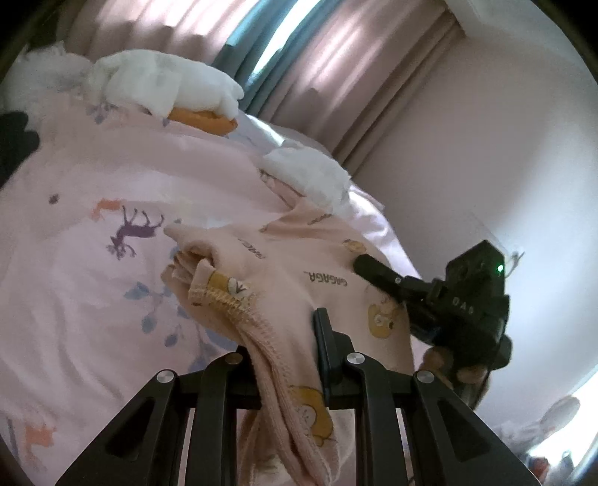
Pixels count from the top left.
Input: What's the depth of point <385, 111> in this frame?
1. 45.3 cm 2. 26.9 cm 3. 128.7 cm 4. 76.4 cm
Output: 3. 128.7 cm
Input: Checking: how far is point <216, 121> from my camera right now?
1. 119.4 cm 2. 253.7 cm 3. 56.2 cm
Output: 3. 56.2 cm
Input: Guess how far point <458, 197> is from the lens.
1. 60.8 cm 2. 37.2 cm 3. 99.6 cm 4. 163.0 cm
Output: 3. 99.6 cm
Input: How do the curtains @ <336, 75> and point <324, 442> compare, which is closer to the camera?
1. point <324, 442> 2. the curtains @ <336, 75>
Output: 1. point <324, 442>
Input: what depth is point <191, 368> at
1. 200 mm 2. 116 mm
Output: 1. 200 mm
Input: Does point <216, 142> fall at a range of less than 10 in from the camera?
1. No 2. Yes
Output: 1. No
